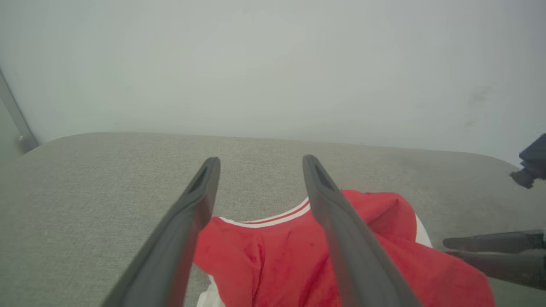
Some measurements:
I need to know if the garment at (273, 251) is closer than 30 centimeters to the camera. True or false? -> True.
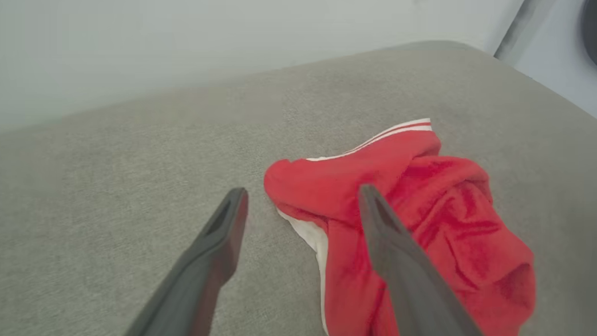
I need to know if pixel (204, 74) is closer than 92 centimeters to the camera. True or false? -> True.
